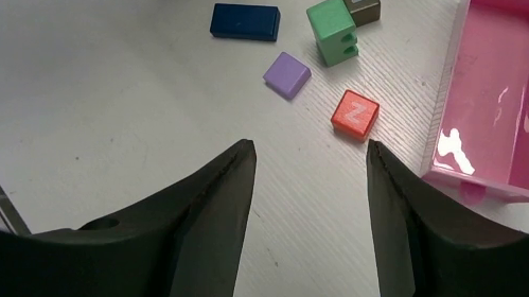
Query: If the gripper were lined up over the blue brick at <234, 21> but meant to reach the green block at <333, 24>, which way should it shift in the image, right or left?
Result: Right.
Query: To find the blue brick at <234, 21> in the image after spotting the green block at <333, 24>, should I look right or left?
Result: Left.
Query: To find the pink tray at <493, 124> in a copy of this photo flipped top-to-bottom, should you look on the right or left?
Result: Right.
